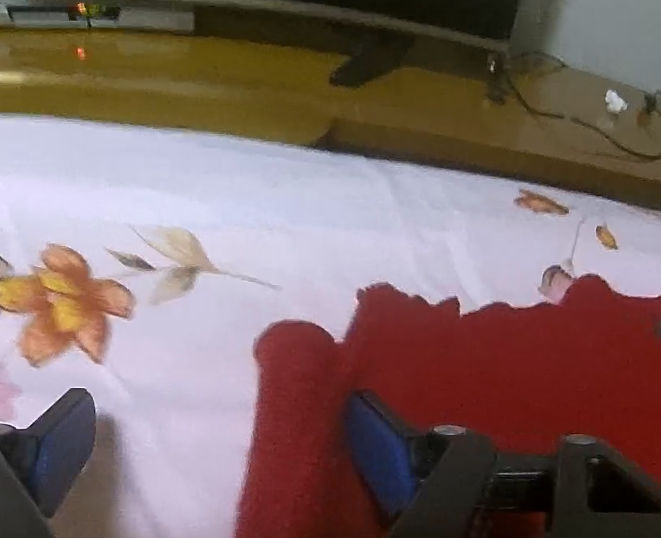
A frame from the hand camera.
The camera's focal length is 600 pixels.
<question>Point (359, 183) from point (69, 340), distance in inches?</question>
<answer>6.6</answer>
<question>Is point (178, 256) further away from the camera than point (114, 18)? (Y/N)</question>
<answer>N</answer>
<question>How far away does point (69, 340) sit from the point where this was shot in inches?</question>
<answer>7.1</answer>
